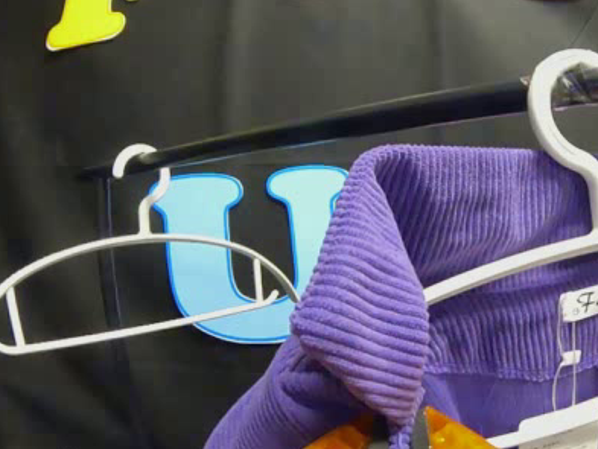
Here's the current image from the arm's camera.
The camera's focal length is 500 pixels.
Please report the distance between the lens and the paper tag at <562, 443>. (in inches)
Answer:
6.1 inches
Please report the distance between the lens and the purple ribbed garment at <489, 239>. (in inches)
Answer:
6.7 inches
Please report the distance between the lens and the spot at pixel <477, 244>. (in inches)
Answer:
6.7 inches
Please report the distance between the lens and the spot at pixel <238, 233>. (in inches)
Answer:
29.5 inches
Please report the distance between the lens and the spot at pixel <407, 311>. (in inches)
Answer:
5.1 inches
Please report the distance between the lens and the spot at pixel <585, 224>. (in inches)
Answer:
6.8 inches
